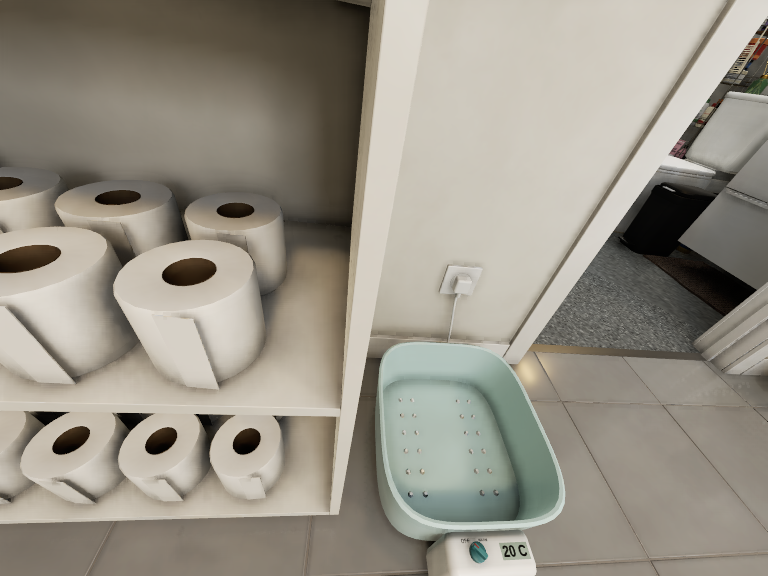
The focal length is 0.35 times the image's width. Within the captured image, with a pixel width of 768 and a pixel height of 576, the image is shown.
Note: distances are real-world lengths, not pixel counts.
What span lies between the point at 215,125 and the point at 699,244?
7.018 feet

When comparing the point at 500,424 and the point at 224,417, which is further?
the point at 500,424

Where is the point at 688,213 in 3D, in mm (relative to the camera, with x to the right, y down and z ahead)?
(1594, -390, 1531)

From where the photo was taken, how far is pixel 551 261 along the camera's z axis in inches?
26.80

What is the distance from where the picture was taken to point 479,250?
650 mm

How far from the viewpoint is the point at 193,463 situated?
46.6cm

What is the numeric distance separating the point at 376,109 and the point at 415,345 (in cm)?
62.8

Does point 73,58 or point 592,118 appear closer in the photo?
point 73,58

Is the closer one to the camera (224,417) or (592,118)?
(592,118)

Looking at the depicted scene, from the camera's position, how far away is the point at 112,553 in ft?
1.566

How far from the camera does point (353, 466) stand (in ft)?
2.059

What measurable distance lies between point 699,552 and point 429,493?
57.2 centimetres

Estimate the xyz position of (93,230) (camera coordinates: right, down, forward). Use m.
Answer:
(-0.303, -0.060, 0.305)

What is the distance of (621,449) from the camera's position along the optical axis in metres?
0.749

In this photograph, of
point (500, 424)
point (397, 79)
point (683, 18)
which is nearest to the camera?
point (397, 79)

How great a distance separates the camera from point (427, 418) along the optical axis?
0.704m

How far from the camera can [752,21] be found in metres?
0.412

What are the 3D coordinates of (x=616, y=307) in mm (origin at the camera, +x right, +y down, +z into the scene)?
(987, 83, 1242)

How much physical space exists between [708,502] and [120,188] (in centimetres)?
128.0

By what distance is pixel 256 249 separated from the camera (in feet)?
1.127

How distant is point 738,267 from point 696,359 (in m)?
0.665

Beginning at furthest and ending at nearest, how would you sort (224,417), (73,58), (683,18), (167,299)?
(224,417), (683,18), (73,58), (167,299)

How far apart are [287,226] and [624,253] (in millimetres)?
1932
